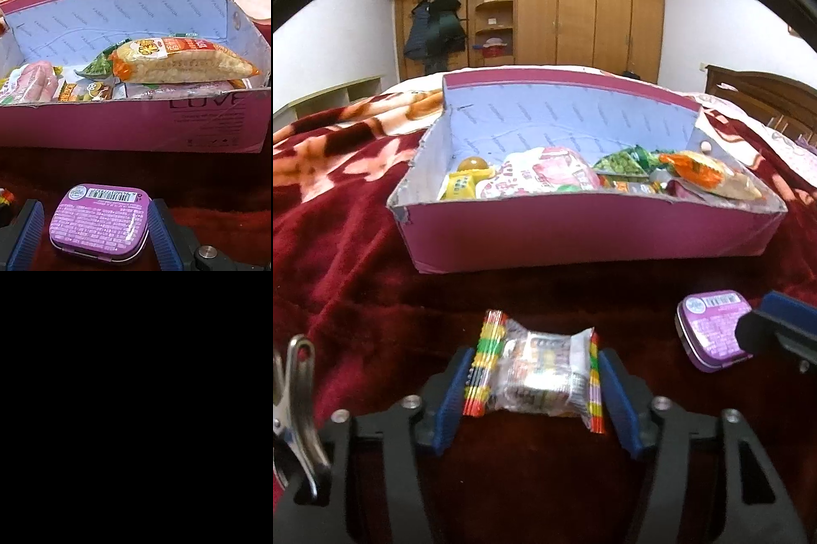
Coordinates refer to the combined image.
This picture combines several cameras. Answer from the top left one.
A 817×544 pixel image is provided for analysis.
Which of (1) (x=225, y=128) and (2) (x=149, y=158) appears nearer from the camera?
(1) (x=225, y=128)

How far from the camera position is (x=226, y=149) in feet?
0.513

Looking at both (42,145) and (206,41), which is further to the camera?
(42,145)

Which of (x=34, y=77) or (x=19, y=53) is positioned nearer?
(x=34, y=77)

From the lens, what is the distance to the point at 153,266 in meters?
0.119

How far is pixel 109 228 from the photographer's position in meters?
0.128

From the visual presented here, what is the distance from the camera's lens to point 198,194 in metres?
0.152

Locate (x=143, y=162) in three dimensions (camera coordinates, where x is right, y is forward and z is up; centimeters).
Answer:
(0.6, 16.7, -1.8)

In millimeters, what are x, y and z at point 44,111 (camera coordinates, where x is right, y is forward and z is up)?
(-58, 151, 16)

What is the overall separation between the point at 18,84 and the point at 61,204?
12.2cm

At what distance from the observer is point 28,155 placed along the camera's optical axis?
184 millimetres

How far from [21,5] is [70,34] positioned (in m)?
0.074

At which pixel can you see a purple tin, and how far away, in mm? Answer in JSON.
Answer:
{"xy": [101, 223], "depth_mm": 132}

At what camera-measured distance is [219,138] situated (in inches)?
5.93

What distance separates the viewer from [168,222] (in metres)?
0.087

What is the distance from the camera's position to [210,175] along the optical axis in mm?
156

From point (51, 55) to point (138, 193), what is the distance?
0.808 feet

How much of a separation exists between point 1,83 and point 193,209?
23.6cm
